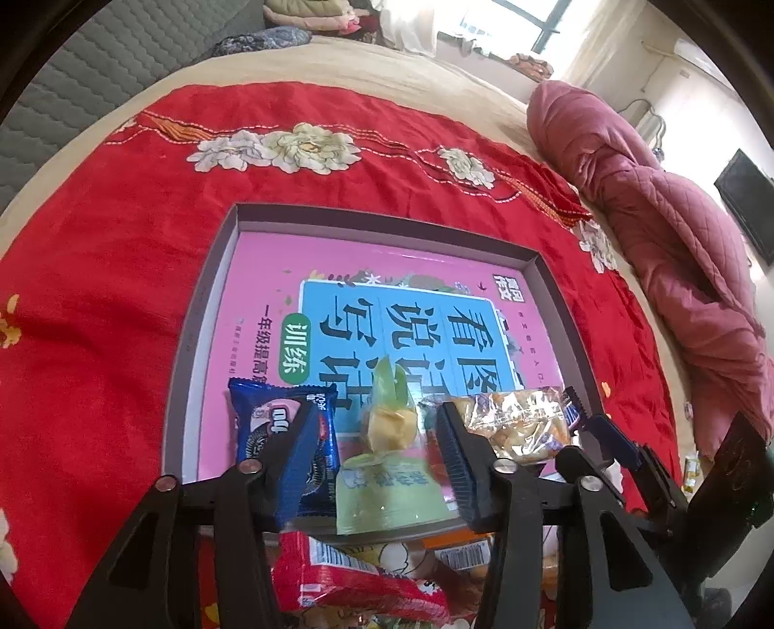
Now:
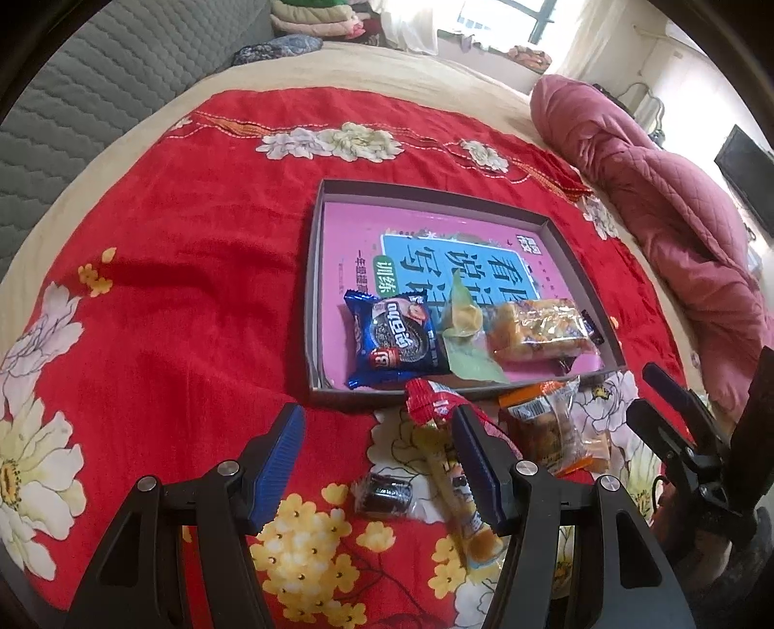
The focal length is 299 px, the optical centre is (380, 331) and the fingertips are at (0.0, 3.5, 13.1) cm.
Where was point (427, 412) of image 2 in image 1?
[291, 598]
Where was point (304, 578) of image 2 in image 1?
out of view
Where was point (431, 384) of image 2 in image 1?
[311, 546]
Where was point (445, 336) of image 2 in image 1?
[346, 468]
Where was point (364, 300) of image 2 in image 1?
[249, 394]
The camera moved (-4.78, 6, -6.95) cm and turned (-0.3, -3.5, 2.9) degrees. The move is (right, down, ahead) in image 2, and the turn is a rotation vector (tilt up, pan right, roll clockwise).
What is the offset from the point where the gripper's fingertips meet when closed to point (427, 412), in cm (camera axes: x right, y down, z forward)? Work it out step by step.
Match in image 1: (291, 598)
Lens distortion: too large to triangulate
Estimated depth ≈ 14.8 cm
Right of the camera ≈ 2.4 cm
Down from the camera ≈ 4.2 cm
Offset = (right, down, depth) - fingertips = (2.4, 4.2, 14.8) - (0.0, 3.5, 13.1) = (2.4, 0.7, 1.7) cm
Between the fingers? maybe
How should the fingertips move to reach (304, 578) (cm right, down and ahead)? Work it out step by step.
Match in image 1: out of view, so can't triangulate
Estimated depth ≈ 11.9 cm
Right of the camera ≈ -4.2 cm
Down from the camera ≈ 13.6 cm
Offset = (right, down, depth) - fingertips = (-4.2, 13.6, 11.9) - (0.0, 3.5, 13.1) = (-4.2, 10.1, -1.2) cm
Between the fingers? no
